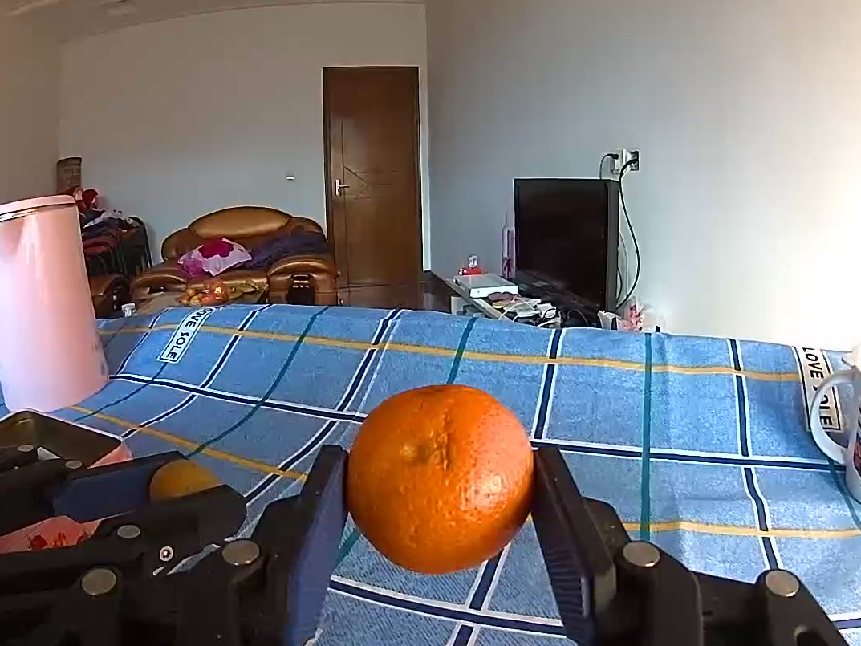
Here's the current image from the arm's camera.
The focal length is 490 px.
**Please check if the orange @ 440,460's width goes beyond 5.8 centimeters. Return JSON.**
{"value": false}

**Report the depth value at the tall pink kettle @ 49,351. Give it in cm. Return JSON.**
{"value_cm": 38.4}

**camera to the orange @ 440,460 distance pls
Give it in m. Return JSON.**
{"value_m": 0.101}

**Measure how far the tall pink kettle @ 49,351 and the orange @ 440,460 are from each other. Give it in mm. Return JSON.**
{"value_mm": 483}

